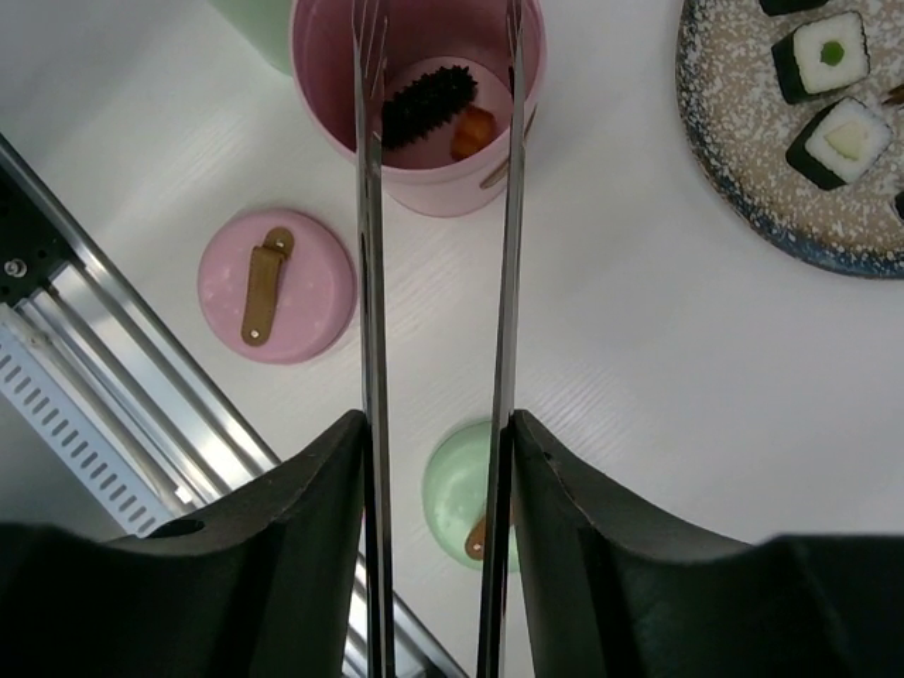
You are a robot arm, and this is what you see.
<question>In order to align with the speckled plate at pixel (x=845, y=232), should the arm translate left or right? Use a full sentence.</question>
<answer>To center on the speckled plate at pixel (x=845, y=232), the arm must translate right.</answer>
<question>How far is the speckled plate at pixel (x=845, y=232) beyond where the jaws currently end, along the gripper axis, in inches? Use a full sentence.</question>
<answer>Along where the gripper points, the separation between its tips and the speckled plate at pixel (x=845, y=232) is 8.0 in.</answer>
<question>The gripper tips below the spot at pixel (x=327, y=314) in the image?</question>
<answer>Yes.</answer>
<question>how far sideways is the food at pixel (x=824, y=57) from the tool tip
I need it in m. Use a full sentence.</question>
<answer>The horizontal offset in the image from the tool tip to the food at pixel (x=824, y=57) is 0.226 m to the right.</answer>
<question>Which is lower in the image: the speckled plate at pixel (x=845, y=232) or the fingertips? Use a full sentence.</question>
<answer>The fingertips are lower in the image.</answer>
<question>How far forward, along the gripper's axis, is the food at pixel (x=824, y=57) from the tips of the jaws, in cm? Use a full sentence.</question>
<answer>Moving straight along its axis, the tool tip reaches the level of the food at pixel (x=824, y=57) after 25.8 cm.</answer>
